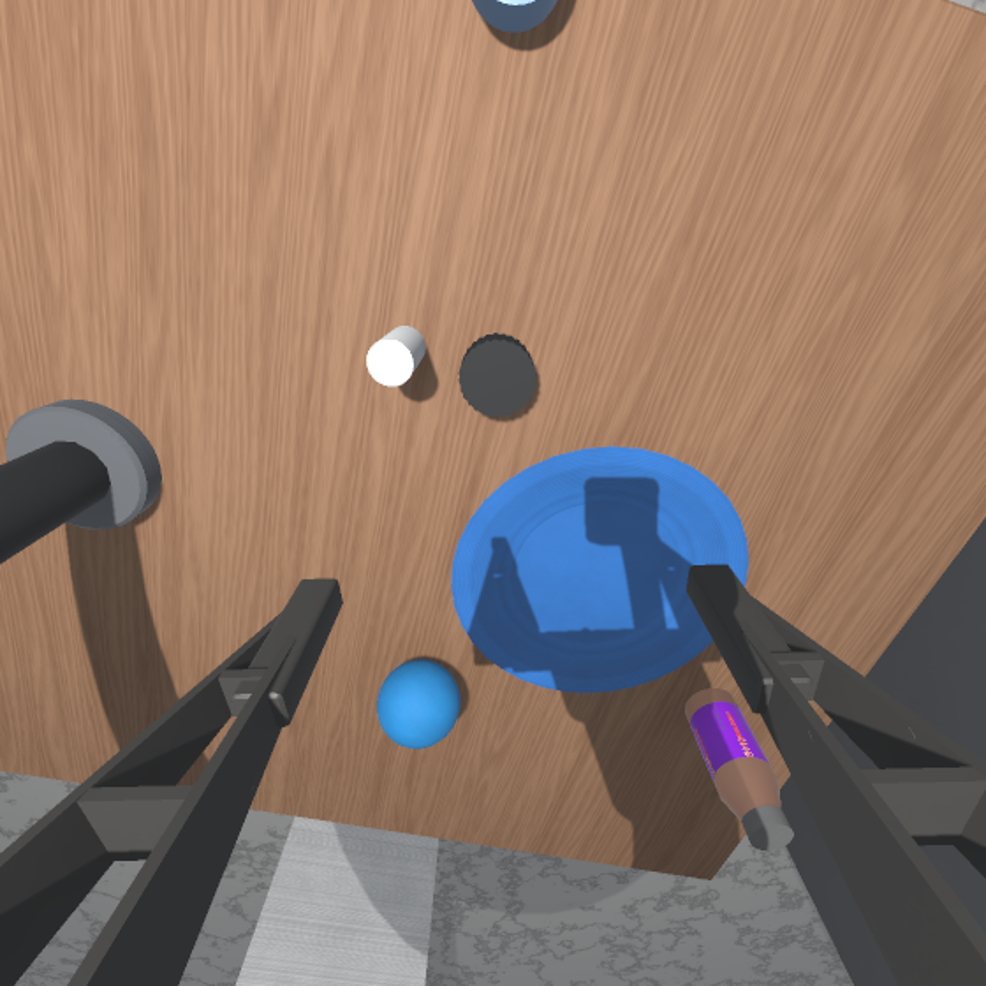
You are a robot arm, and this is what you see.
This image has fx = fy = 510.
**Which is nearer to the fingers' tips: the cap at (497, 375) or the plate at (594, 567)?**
the cap

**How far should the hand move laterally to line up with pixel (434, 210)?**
left by 4.0 cm

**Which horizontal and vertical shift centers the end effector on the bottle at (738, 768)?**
right by 17.9 cm, down by 28.8 cm

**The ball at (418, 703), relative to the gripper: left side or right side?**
left

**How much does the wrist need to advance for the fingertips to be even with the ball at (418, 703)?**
~18.7 cm

